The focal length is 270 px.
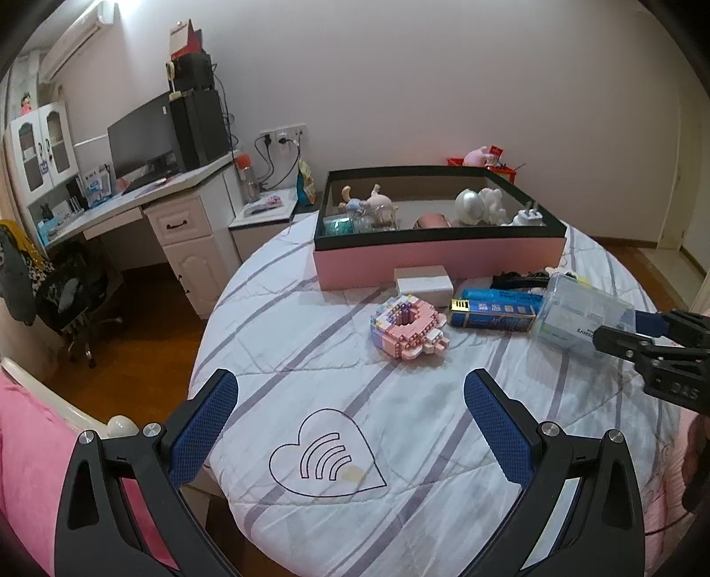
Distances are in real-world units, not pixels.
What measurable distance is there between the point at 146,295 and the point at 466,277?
202.7 cm

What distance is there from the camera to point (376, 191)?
35.7cm

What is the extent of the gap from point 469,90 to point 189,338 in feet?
6.291

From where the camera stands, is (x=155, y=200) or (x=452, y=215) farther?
(x=155, y=200)

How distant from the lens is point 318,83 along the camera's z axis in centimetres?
103.0

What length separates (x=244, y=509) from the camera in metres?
0.115

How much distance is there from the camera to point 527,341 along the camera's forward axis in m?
0.189

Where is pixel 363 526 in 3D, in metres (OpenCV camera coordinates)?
(0.008, 0.125, 0.106)

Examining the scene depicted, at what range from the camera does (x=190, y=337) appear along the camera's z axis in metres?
1.219

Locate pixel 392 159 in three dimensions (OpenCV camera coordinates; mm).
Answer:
(229, -686, 1283)

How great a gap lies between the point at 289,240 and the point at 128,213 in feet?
3.434

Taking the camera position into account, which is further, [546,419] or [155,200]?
[155,200]

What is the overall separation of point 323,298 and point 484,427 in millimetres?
192

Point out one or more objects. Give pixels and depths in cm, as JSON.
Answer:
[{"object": "pink brick model", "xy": [409, 326], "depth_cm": 19.1}, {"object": "bed cover", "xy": [311, 355], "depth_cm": 20.4}, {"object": "storage box", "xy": [439, 257], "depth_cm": 24.6}, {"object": "floor", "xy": [145, 355], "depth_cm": 114.1}]

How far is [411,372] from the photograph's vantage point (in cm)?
18.4

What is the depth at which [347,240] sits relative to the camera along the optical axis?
9.37 inches

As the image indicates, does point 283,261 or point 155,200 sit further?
point 155,200

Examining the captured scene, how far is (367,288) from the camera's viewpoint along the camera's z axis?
0.858ft
